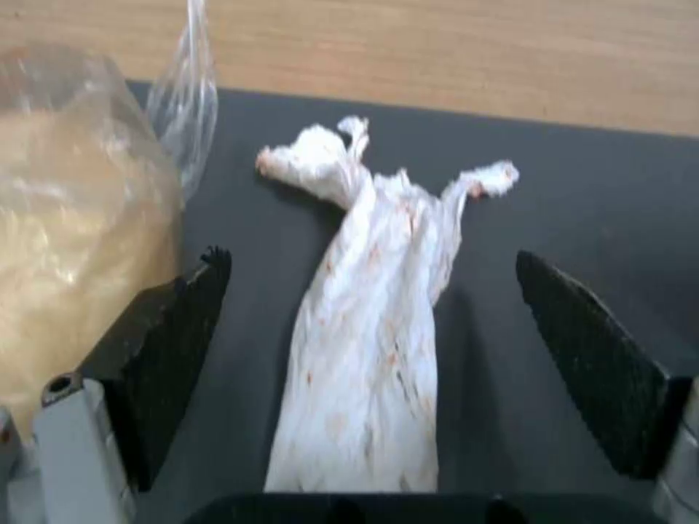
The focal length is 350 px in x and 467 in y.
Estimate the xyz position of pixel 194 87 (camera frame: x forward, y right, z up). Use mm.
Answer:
(185, -83, 68)

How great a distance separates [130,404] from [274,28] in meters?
0.200

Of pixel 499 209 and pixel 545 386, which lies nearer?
pixel 545 386

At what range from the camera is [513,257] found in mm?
155

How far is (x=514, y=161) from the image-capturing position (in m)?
0.185

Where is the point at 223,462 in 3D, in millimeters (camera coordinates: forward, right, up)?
(107, -39, -46)

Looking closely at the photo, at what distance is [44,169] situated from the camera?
0.295ft

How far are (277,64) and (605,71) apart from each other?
8.53 inches

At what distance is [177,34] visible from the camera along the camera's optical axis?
0.683 feet

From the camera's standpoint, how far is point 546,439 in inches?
4.73

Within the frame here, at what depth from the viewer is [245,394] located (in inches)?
4.58

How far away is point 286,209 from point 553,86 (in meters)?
0.183

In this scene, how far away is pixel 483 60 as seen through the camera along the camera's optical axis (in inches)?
9.04

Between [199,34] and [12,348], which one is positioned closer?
[12,348]

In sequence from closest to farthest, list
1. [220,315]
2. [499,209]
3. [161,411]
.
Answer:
1. [161,411]
2. [220,315]
3. [499,209]

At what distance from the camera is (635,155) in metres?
0.199

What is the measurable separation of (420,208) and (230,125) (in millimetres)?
100

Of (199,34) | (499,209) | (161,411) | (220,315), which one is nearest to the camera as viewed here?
(161,411)

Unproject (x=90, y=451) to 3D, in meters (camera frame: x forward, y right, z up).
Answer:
(0.060, -0.045, -0.024)

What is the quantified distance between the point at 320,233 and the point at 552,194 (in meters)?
0.117

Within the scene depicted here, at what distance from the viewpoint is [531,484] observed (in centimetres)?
11.3

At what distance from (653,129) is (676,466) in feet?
0.670

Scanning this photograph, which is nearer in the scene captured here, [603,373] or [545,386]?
[603,373]
